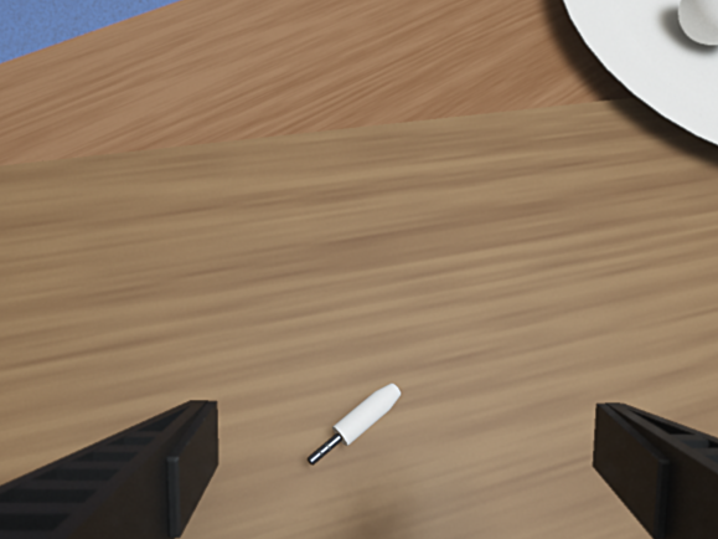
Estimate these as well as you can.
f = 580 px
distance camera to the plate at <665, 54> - 336 millimeters
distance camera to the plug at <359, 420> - 209 millimeters
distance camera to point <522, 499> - 215 millimeters
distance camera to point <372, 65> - 301 millimeters
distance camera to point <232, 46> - 291 millimeters
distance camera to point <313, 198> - 257 millimeters
